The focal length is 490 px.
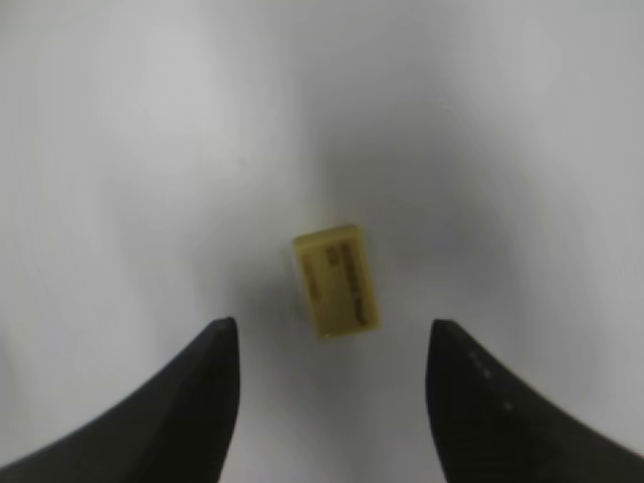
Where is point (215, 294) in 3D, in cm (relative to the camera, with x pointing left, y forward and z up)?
(3.5, 16.2, -2.3)

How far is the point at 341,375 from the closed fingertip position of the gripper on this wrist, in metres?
0.05

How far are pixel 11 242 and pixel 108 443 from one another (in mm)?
111

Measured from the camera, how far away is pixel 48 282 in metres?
0.16

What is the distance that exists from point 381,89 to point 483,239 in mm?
59

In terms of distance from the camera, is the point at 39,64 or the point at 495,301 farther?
the point at 495,301

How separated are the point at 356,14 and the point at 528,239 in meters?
0.09

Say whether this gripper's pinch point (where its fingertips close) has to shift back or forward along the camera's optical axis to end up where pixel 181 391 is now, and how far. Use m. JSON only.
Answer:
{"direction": "back", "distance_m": 0.035}

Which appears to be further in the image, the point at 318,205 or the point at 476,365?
the point at 318,205

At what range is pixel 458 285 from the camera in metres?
0.17

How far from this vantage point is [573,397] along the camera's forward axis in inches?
6.99

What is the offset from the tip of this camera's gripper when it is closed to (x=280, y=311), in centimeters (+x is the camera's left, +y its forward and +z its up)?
(1.7, 4.5, 0.6)

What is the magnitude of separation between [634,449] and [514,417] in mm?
146

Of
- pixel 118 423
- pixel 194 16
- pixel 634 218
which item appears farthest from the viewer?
pixel 634 218

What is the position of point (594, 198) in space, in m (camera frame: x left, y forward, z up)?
(-0.088, 0.162, 0.008)

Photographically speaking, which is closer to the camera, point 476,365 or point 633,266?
point 476,365

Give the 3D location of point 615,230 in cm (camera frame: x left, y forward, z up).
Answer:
(-9.7, 16.5, -0.3)

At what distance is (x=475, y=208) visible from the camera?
161 millimetres

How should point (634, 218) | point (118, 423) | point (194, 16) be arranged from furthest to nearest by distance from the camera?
point (634, 218)
point (194, 16)
point (118, 423)

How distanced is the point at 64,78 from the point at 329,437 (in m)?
0.14

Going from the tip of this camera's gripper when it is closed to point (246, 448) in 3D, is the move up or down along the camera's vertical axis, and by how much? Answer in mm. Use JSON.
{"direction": "down", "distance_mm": 44}

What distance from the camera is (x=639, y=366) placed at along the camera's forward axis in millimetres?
176

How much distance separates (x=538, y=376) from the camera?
0.17 meters

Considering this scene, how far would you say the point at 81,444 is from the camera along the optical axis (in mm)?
70

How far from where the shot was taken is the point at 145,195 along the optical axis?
0.15 meters

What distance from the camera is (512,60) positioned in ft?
0.50

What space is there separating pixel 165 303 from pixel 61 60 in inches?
3.11
